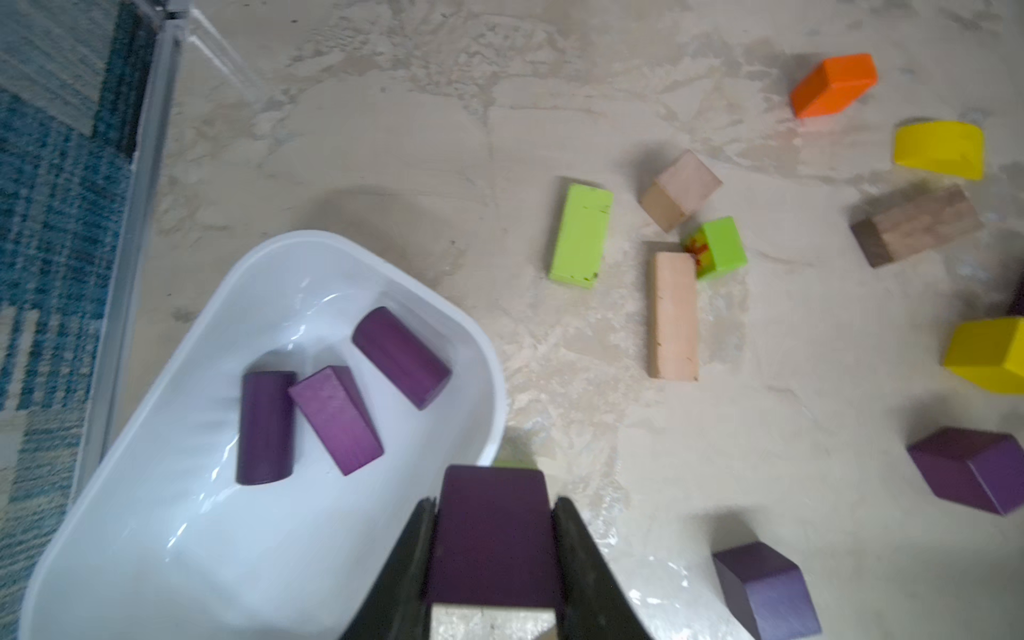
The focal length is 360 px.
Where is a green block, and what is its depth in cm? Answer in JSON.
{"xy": [588, 201], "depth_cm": 23.3}
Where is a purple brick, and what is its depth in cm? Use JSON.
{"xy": [328, 398], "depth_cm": 21.6}
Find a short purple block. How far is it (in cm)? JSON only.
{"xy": [769, 603], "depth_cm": 18.0}
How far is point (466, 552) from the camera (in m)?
0.077
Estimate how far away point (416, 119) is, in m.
0.267
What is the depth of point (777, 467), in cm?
21.6
